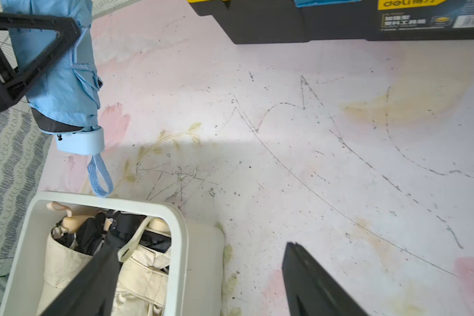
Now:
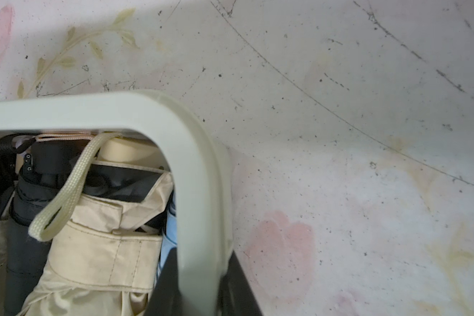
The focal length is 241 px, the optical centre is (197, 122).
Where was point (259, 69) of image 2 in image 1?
[274, 165]
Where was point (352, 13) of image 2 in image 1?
[329, 136]
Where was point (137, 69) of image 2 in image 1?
[199, 159]
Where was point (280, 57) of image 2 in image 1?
[286, 159]
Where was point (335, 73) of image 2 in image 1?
[320, 172]
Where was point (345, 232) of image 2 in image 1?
hidden
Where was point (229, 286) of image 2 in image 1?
on the gripper
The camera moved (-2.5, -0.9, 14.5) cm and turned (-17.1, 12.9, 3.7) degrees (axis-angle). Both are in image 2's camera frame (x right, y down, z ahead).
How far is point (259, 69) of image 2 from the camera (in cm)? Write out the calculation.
In image 1: (274, 165)
Lens distortion: small
Corrected for the turn = (274, 165) rotated by (17.1, -12.9, -3.7) degrees = (217, 89)
Disparity in x = 217 - 259 = -42 px
Pixels from centre = 217 - 197 = 20 px
Depth = (focal length * move right - pixels from centre * move ahead) / disparity = (241 * (-2.5) - 20 * 14.5) / (-42) = (-602.5 - 290) / (-42) = -892.5 / (-42) = 21.2 cm
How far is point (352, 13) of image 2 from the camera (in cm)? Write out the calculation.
In image 1: (329, 136)
Lens distortion: small, but non-square pixels can throw off triangulation
Depth ≈ 18.5 cm
